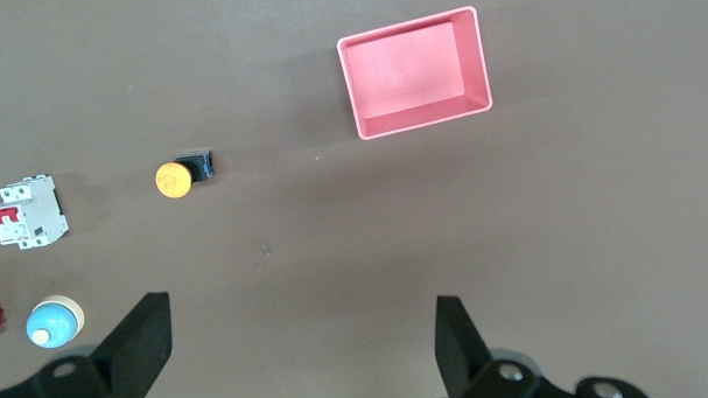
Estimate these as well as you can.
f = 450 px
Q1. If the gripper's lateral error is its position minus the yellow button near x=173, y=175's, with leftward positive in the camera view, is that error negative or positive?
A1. negative

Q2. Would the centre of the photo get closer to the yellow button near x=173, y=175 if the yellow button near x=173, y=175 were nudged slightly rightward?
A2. yes

